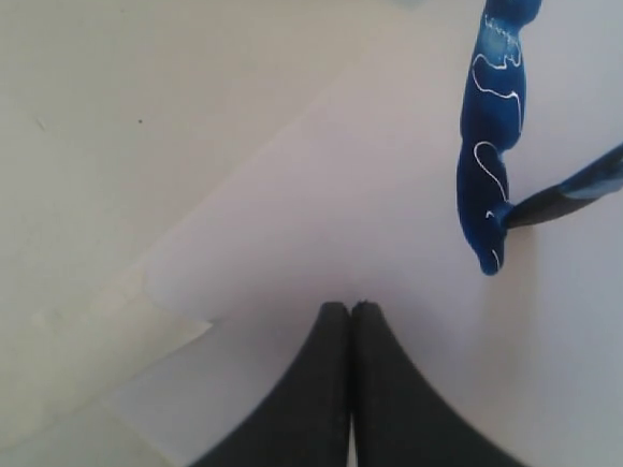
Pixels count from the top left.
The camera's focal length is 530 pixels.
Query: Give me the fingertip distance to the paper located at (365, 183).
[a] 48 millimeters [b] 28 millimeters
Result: a
